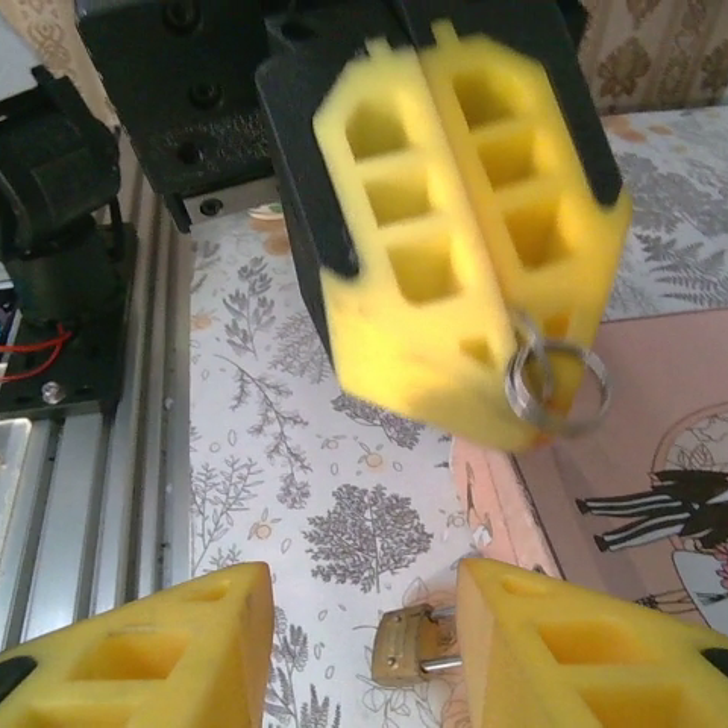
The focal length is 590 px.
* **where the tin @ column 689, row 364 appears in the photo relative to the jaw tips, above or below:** above
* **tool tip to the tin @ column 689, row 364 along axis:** 16.8 cm
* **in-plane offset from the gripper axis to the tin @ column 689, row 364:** 14.9 cm to the right, 4.0 cm down
